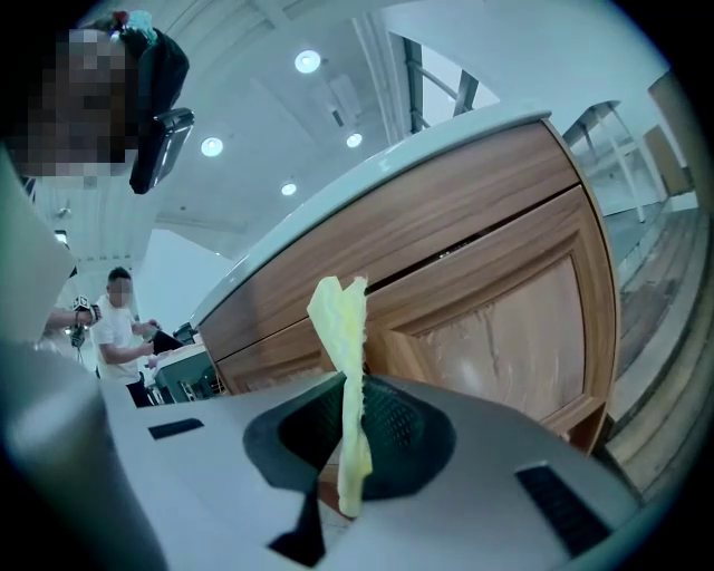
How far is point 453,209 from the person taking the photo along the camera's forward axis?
0.344 ft

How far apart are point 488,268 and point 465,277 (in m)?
0.019

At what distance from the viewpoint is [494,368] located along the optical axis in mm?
110

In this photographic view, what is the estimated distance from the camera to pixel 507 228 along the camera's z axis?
0.310 ft

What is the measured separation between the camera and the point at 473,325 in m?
0.112

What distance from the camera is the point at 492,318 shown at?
0.107m

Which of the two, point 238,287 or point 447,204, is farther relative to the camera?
point 238,287

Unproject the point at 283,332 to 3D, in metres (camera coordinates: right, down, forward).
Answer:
(-0.075, 0.046, 0.165)

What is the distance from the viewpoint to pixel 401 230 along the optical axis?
0.388 feet

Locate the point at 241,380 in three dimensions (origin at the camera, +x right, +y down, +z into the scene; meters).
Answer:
(-0.176, 0.143, 0.212)

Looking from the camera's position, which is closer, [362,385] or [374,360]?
[362,385]

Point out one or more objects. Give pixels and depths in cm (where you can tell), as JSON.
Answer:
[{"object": "cloth", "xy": [344, 334], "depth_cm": 9.5}, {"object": "white shirt", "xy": [115, 325]}, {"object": "panelled door", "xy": [508, 325], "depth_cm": 10.4}]

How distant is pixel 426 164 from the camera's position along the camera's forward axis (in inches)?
4.14

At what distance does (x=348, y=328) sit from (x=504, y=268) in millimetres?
120

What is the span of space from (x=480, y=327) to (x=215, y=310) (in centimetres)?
31.4

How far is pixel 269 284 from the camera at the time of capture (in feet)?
0.533

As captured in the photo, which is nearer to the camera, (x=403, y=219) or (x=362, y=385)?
(x=362, y=385)

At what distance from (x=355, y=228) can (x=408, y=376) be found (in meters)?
0.132
